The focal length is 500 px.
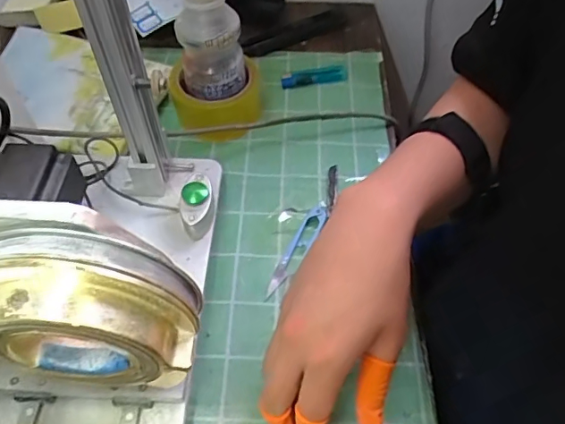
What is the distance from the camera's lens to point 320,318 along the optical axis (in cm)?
30.8

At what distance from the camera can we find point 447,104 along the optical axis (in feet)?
1.382

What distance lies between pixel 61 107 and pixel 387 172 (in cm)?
39.0

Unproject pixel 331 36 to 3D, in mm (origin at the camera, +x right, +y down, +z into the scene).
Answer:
(63, -229, 646)

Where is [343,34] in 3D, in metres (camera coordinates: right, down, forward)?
(0.080, -0.232, 0.648)

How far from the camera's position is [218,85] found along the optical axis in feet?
1.665

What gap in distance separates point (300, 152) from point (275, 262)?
14.0 cm

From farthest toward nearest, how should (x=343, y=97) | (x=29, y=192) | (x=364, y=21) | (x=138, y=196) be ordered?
1. (x=364, y=21)
2. (x=343, y=97)
3. (x=138, y=196)
4. (x=29, y=192)

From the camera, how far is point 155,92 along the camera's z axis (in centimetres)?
38.4

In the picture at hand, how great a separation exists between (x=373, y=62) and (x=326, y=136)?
0.479ft

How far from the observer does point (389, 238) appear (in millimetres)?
317

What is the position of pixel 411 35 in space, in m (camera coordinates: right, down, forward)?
(0.186, -0.255, 0.716)

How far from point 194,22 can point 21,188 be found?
21.8 cm

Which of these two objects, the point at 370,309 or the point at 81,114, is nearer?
the point at 370,309

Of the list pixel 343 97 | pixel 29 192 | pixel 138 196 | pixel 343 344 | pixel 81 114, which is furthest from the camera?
pixel 343 97

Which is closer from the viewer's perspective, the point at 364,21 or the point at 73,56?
the point at 73,56

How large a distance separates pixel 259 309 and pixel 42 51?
0.402 meters

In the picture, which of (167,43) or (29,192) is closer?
(29,192)

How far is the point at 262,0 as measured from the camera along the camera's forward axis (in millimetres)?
660

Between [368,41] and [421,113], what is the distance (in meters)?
0.199

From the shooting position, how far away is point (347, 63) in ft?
2.008

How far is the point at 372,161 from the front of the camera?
530 millimetres

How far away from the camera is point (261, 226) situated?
0.479 metres
